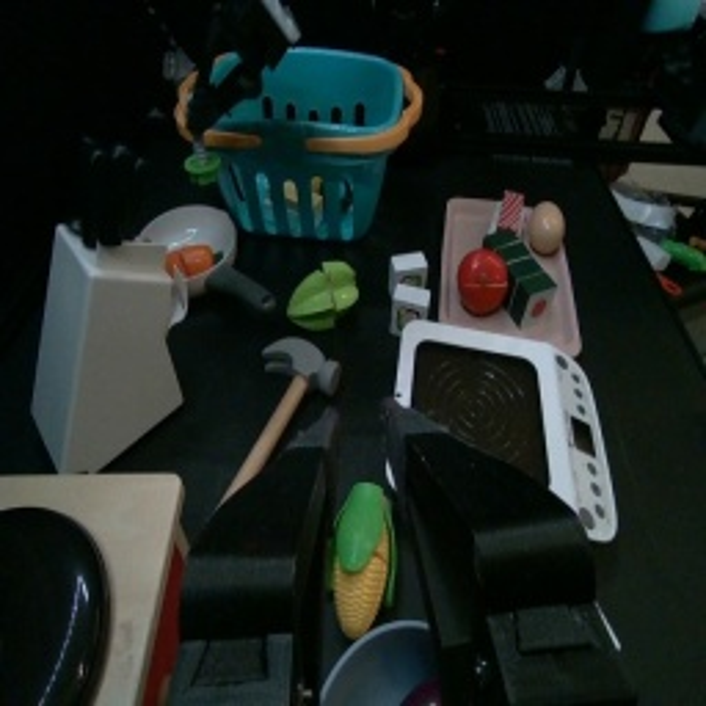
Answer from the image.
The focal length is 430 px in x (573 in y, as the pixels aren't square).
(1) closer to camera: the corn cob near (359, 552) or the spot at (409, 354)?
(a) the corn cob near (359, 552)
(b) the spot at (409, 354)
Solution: (a)
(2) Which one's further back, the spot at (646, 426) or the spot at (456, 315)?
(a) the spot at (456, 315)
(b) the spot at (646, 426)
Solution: (a)
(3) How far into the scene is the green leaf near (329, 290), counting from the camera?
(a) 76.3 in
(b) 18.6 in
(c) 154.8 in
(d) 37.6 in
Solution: (b)
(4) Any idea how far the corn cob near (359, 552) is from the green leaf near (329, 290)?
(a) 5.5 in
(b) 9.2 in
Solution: (b)
